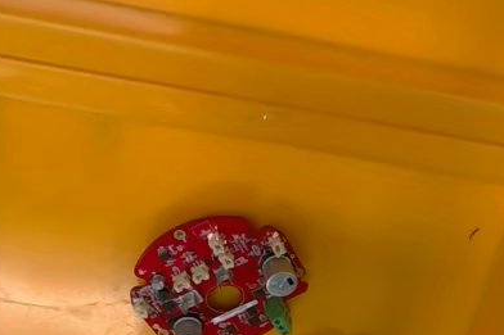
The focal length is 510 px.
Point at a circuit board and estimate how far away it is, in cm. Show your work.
Location: (185, 270)
Endpoints: (144, 317), (289, 245)
Size in pixels = √((289 - 144)² + (317 - 245)²) = 162 px
Physical size ≈ 8.9 cm
Distance from the camera = focal length · physical size / size in pixels = 510 · 8.9 / 162 = 28.0 cm
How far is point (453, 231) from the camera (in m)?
0.274
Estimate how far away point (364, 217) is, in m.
0.270
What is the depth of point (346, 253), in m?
0.277
